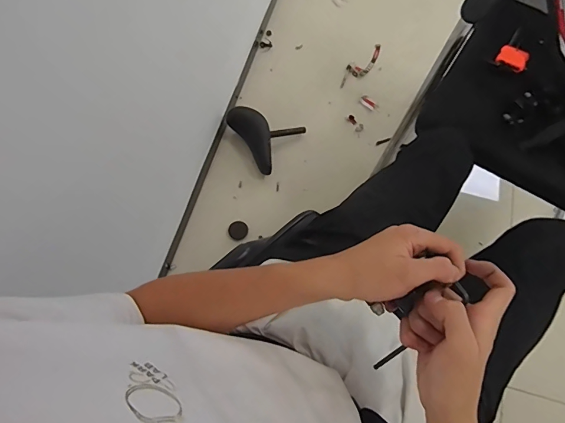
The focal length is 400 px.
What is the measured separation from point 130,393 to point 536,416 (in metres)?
1.225

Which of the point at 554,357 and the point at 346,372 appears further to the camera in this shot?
the point at 554,357

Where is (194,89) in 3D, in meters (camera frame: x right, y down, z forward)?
(-0.231, -0.322, 1.054)

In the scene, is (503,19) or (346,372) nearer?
(346,372)

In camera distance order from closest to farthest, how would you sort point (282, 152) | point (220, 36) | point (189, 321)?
point (189, 321), point (220, 36), point (282, 152)

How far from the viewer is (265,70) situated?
135.4cm

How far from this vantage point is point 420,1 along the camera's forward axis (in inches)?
58.11

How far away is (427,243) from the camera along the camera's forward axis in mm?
363

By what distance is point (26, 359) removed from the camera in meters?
0.234

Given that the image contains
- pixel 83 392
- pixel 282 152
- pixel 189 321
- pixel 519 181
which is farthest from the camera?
pixel 282 152

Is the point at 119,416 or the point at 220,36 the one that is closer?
the point at 119,416

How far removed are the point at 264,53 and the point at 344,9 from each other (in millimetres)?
381

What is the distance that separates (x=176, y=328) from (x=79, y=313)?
91 mm

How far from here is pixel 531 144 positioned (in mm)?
752

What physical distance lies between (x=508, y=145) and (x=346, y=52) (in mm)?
803

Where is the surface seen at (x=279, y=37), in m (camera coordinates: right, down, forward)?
(-0.010, -0.624, 1.429)

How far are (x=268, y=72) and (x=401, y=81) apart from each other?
0.451 m

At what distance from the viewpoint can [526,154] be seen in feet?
2.483

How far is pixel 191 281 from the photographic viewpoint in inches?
16.37

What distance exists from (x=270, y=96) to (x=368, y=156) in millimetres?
384

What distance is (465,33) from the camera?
69.7 cm

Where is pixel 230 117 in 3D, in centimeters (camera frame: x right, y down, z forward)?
(-15.9, -28.7, 121.6)

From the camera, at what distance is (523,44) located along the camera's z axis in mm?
828
